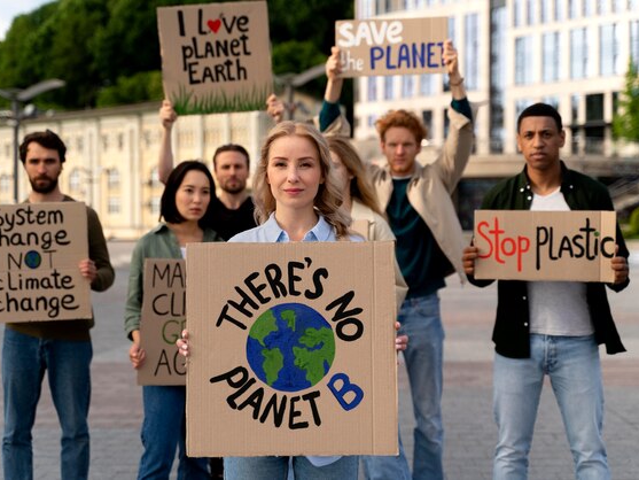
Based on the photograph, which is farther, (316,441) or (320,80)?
(320,80)

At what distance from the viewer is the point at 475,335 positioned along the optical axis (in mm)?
14133

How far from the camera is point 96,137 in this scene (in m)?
71.0

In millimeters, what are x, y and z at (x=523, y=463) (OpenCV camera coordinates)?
(924, 1010, 4673)

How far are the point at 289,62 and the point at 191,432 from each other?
71756 mm

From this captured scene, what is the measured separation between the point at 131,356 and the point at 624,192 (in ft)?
207

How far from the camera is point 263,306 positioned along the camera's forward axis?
3310 millimetres

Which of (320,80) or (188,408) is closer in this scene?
(188,408)

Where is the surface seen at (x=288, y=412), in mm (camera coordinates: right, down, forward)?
(-100, 555, 3306)

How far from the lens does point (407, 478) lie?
17.5 feet

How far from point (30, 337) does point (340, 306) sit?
258cm

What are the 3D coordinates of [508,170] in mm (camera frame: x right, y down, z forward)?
(12251, -4493, 66802)

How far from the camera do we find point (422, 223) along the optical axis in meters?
5.76

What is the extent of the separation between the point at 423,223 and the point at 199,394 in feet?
8.84

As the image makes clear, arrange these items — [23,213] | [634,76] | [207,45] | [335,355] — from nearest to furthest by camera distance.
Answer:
[335,355]
[23,213]
[207,45]
[634,76]

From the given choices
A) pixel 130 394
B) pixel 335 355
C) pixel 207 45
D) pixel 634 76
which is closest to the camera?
pixel 335 355

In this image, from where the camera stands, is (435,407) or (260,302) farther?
(435,407)

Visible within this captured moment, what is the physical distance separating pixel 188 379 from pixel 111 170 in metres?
68.4

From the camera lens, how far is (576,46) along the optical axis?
78781 millimetres

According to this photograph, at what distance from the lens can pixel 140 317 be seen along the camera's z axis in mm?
5269

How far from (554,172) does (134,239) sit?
65.0 meters

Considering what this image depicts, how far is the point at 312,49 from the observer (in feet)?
248

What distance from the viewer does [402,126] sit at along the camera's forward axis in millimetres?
5737
